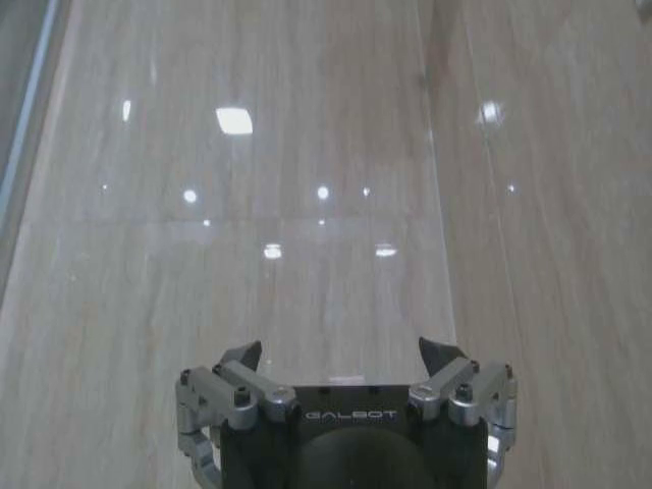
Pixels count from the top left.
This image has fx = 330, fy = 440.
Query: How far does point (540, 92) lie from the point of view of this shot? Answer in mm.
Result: roughly 408 millimetres
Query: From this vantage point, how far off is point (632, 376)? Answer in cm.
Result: roughly 28.4 centimetres
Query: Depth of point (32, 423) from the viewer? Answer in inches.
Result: roughly 25.4 inches
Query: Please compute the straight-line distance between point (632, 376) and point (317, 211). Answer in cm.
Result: roughly 61.9 centimetres
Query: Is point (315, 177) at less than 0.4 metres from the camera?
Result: no
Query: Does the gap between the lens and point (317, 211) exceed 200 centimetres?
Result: no
